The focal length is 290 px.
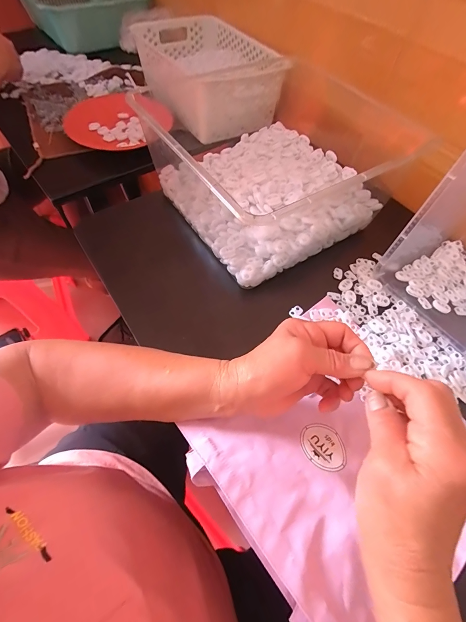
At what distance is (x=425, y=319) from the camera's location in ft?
1.251

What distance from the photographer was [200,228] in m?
0.423

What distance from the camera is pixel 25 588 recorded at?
16.8 cm

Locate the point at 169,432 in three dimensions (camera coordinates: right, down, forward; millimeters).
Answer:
(-103, 196, 474)

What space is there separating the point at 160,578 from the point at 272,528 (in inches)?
3.89

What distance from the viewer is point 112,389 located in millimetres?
269

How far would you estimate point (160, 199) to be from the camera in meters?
0.488

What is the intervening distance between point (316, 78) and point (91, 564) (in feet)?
2.359

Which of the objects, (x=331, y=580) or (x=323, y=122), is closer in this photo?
(x=331, y=580)

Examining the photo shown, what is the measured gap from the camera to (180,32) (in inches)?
26.41

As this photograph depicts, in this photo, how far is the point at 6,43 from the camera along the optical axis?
55.0 cm

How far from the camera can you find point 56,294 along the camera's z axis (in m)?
1.218

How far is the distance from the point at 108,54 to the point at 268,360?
0.909m

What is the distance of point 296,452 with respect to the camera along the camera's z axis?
0.906 feet

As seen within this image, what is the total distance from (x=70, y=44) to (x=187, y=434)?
113.0 cm

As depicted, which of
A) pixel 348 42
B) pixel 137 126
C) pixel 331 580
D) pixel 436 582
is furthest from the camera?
pixel 137 126

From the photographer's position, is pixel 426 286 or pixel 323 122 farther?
pixel 323 122

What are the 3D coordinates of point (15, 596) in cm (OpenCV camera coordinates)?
(-12.1, 15.9, 16.3)

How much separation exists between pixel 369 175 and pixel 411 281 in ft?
0.553

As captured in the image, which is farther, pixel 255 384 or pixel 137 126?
pixel 137 126

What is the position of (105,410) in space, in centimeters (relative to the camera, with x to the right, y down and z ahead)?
(-12.3, 9.7, 28.4)

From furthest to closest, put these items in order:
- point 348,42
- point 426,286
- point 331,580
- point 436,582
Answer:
point 348,42, point 426,286, point 331,580, point 436,582
